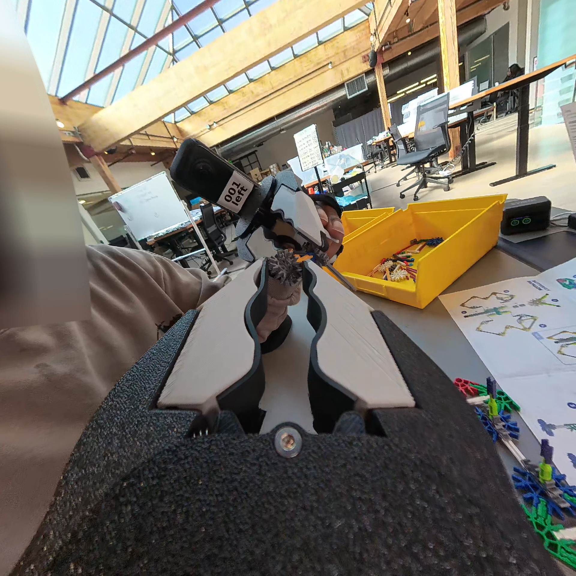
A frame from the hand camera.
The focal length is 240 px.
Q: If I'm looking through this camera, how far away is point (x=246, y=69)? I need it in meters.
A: 4.407 m
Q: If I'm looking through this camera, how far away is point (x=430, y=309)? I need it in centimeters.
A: 42.1 cm
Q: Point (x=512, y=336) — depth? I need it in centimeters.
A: 31.9 cm
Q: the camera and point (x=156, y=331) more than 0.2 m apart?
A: yes
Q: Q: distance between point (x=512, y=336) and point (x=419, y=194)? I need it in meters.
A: 3.773 m
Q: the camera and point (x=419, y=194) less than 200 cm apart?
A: no
